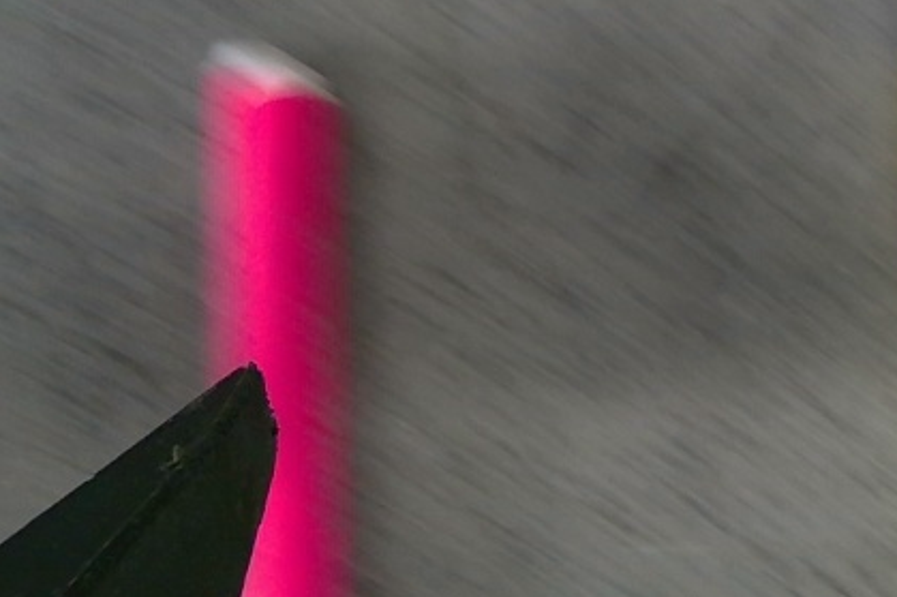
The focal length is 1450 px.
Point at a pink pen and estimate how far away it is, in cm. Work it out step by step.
Location: (279, 311)
Endpoints: (209, 369), (350, 366)
Apparent size = √((350 - 209)² + (369 - 366)²) = 141 px
Real size ≈ 2.3 cm
Depth = focal length × real size / apparent size = 1450 × 2.3 / 141 = 23.7 cm
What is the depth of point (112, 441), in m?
0.240
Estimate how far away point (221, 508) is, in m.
0.092
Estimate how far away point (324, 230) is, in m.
0.249
